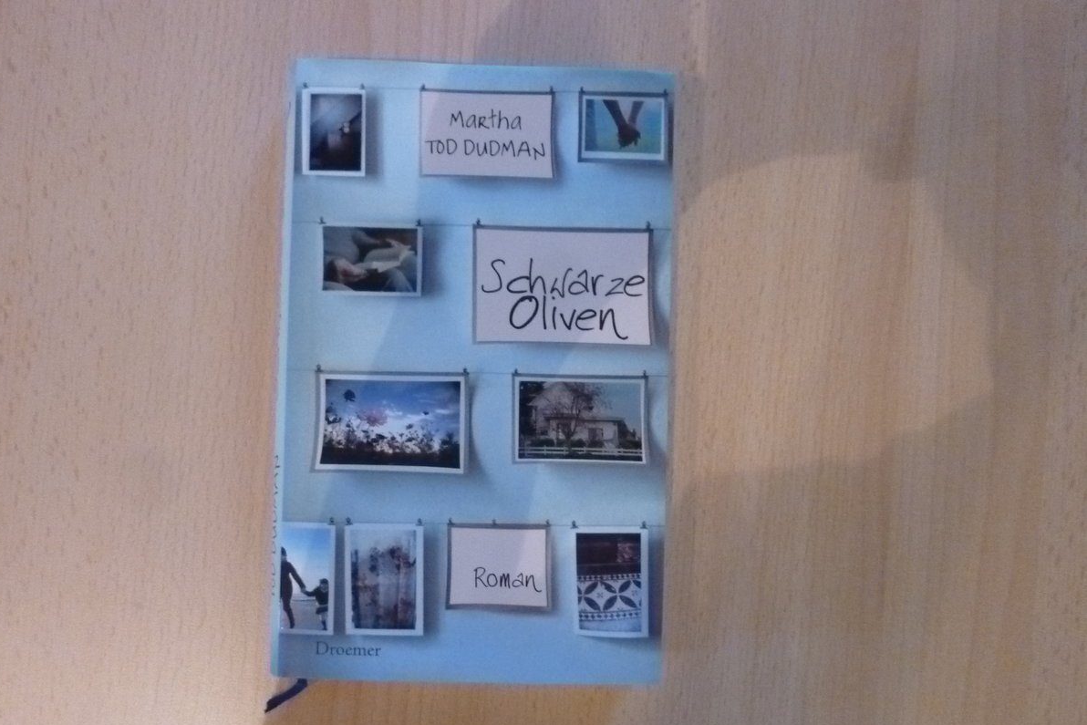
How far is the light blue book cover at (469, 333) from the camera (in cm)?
31.1
